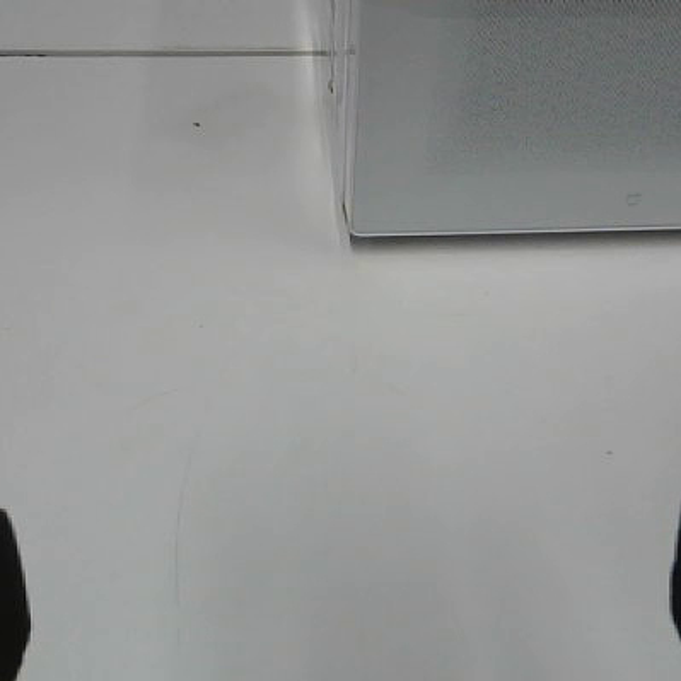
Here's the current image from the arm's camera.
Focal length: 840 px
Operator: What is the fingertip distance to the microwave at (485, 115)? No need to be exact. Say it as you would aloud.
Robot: Forty centimetres.
